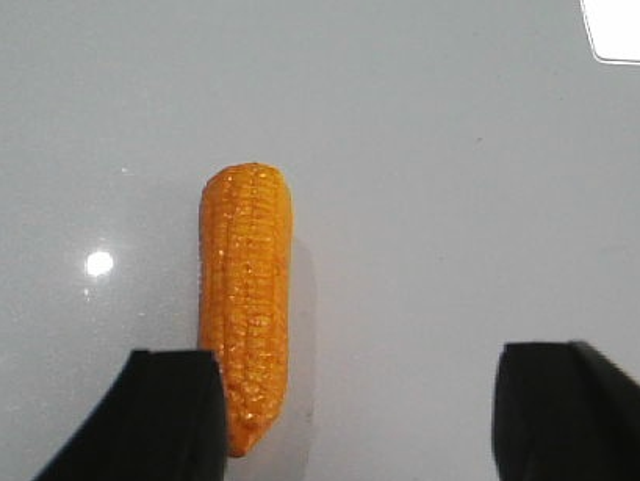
gripper aperture needed for the corn? Reply in plain English.
Around 0.037 m, I'd say.

How long does the corn measure from end to end? Reply in plain English.
close to 0.131 m

